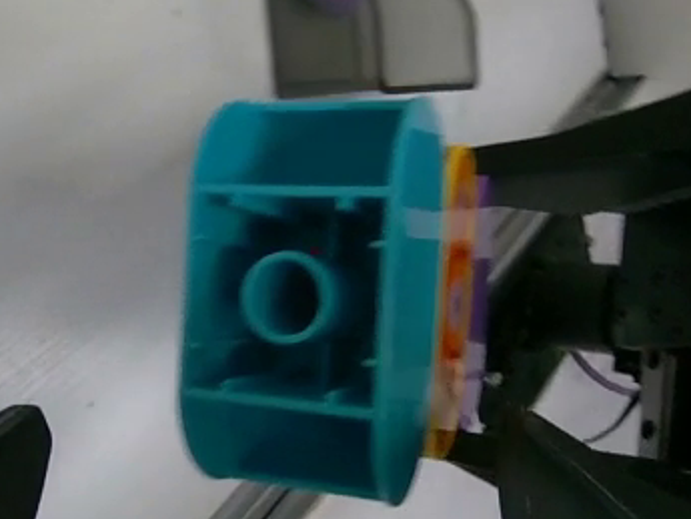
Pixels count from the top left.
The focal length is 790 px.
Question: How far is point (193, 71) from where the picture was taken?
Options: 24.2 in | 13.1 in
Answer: 13.1 in

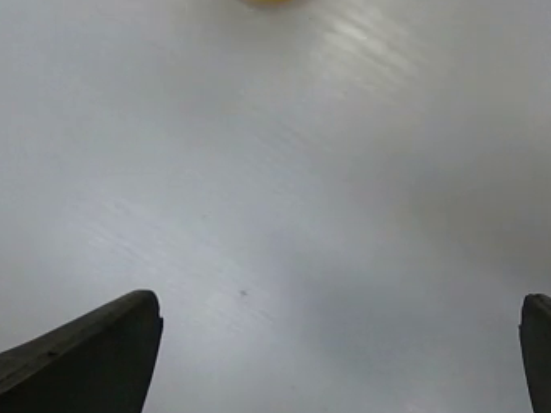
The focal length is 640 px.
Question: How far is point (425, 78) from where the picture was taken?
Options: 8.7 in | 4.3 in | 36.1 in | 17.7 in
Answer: 8.7 in

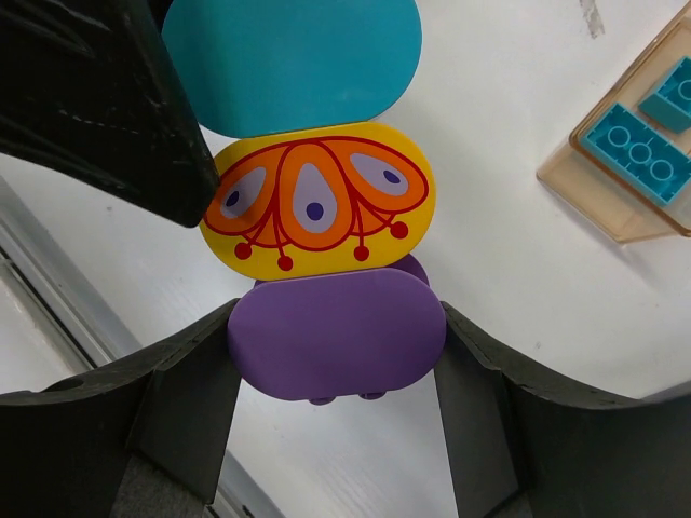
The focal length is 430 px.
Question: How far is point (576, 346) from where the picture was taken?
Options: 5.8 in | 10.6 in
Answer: 10.6 in

